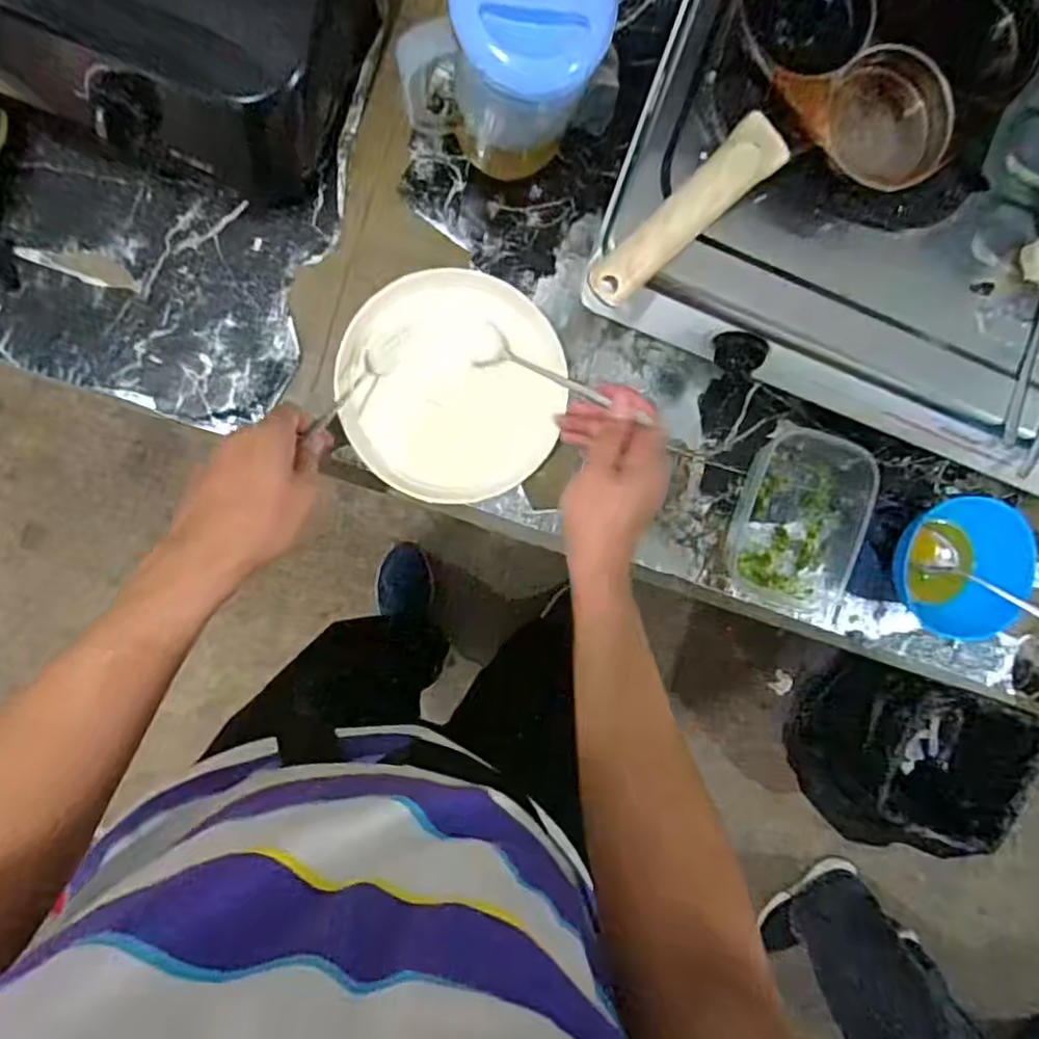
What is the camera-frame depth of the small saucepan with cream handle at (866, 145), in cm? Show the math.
Edges: (589, 270), (954, 120)
Physical size across the line of sight ~ 25.7 cm
Size in pixels = sqrt((954 - 589)**2 + (270 - 120)**2) = 395 px
Focal length ~ 680 px
Depth = focal length * physical size / size in pixels = 680 * 25.7 / 395 = 44.2 cm
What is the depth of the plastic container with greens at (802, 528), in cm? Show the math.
Edges: (827, 433), (774, 606)
Physical size across the line of sight ~ 16.8 cm
Size in pixels = sqrt((827 - 774)**2 + (606 - 433)**2) = 181 px
Depth = focal length * physical size / size in pixels = 680 * 16.8 / 181 = 63.1 cm
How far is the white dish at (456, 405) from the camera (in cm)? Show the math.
Edges: (450, 268), (450, 505)
Physical size across the line of sight ~ 20.3 cm
Size in pixels = 505 - 268 = 237 px
Depth = focal length * physical size / size in pixels = 680 * 20.3 / 237 = 58.2 cm
